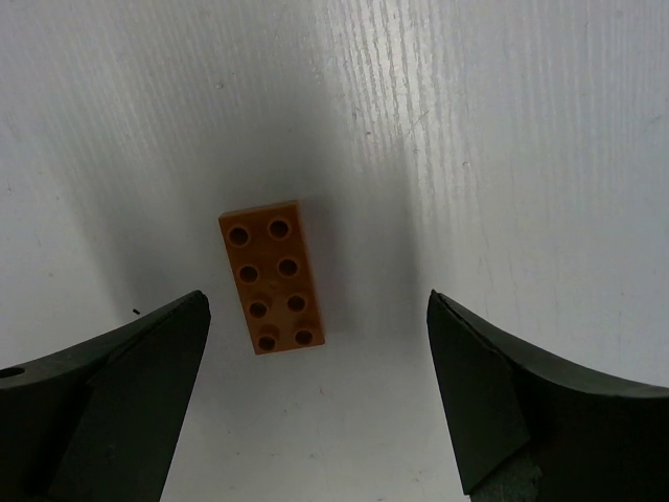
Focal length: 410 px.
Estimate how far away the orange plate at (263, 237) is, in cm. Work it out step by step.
True size ~ 3.1 cm
Edges: (237, 286), (311, 271)
Apparent size = sqrt((311 - 237)**2 + (286 - 271)**2) = 76 px
Depth = focal length * true size / apparent size = 410 * 3.1 / 76 = 16.7 cm
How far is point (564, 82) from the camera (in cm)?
15.4
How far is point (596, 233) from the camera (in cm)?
17.4
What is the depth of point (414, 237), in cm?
17.4
